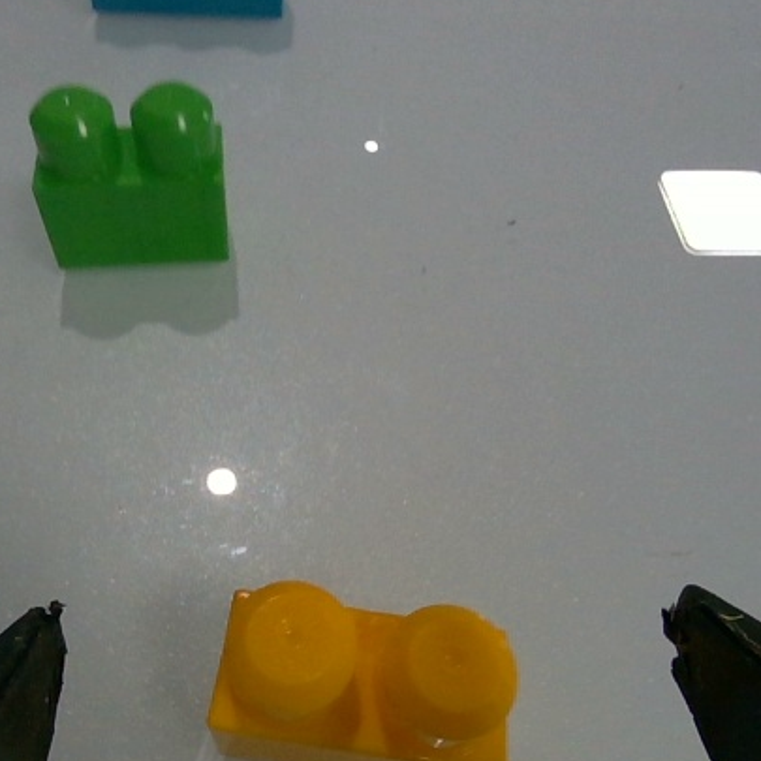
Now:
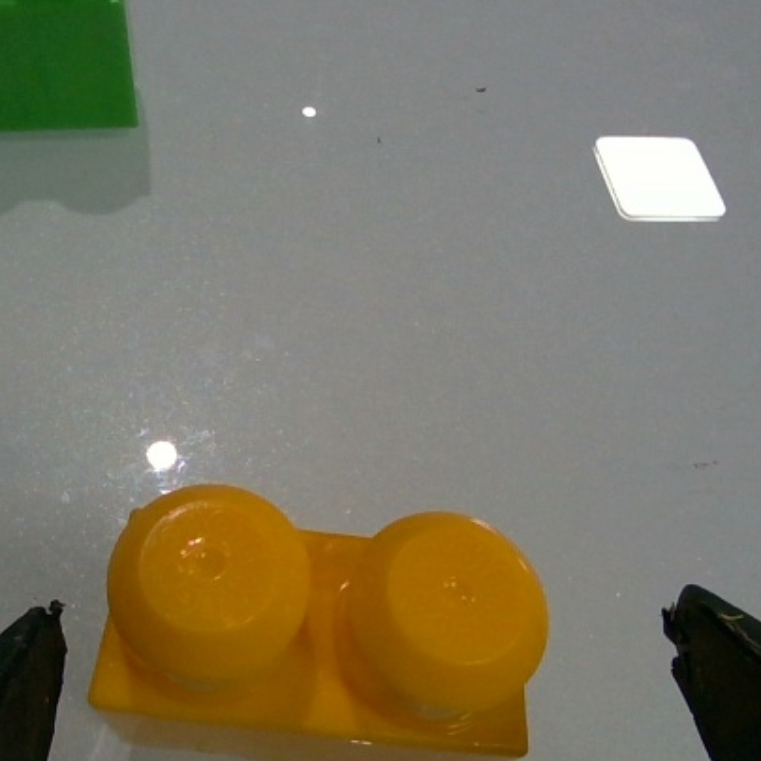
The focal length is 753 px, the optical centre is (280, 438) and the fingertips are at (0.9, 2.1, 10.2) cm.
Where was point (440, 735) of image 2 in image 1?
[445, 758]
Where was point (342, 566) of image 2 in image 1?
[381, 636]
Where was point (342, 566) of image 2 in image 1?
[382, 636]
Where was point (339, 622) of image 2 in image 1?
[377, 677]
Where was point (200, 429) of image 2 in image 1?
[280, 509]
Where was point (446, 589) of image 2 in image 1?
[446, 660]
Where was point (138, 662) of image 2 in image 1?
[241, 698]
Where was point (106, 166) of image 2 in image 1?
[204, 293]
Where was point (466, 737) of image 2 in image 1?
out of view
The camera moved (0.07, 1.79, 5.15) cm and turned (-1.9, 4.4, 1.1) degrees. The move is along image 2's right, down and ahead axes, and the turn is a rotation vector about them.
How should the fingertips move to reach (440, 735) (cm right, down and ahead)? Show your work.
Same point in image 1: (445, 758)
Lens distortion: small
Corrected for the turn = (445, 758) rotated by (1.9, -4.4, -1.1) degrees = (389, 722)
Disparity in x = 389 - 440 = -51 px
Pixels from centre = 389 - 280 = 109 px
Depth = (focal length * move right - pixels from centre * move ahead) / disparity = (753 * 0.07 - 109 * 5.15) / (-51) = (52.71 - 561.35) / (-51) = -508.64 / (-51) = 10.0 cm
Right of the camera = (x - centre x) * depth / focal length = (440 - 280) * 10.0 / 753 = 2.1 cm
Down from the camera = (y - centre y) * depth / focal length = (735 - 438) * 10.0 / 753 = 3.9 cm
From the fingertips = (right, down, depth) - fingertips = (2.1, 3.9, 10.0) - (0.9, 2.1, 10.2) = (1.2, 1.8, -0.2) cm
Between the fingers? maybe
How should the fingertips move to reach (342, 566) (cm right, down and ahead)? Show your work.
Same point in image 1: (381, 636)
Lens distortion: small
Corrected for the turn = (381, 636) rotated by (1.9, -4.4, -1.1) degrees = (326, 607)
Disparity in y = 607 - 566 = 41 px
Pixels from centre = 607 - 438 = 169 px
Depth = (focal length * move down - pixels from centre * move ahead) / disparity = (753 * 1.79 - 169 * 5.15) / 41 = (1347.87 - 870.35) / 41 = 477.52 / 41 = 11.6 cm
Right of the camera = (x - centre x) * depth / focal length = (342 - 280) * 11.6 / 753 = 1.0 cm
Down from the camera = (y - centre y) * depth / focal length = (566 - 438) * 11.6 / 753 = 2.0 cm
From the fingertips = (right, down, depth) - fingertips = (1.0, 2.0, 11.6) - (0.9, 2.1, 10.2) = (0.1, -0.1, 1.4) cm
Between the fingers? maybe
